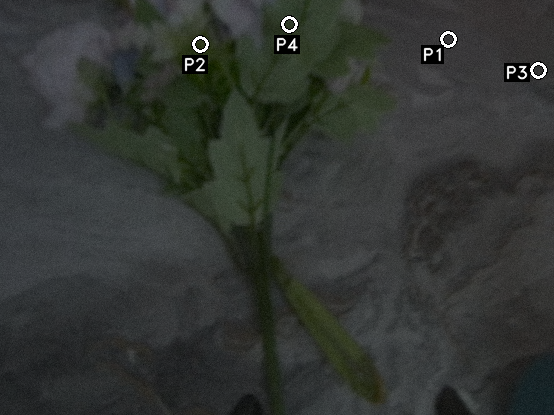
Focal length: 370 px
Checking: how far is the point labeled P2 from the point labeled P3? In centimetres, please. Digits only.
30.8
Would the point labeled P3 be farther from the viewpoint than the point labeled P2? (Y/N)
Y
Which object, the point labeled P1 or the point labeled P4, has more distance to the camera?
point labeled P1
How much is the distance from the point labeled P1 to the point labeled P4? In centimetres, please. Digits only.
21.6
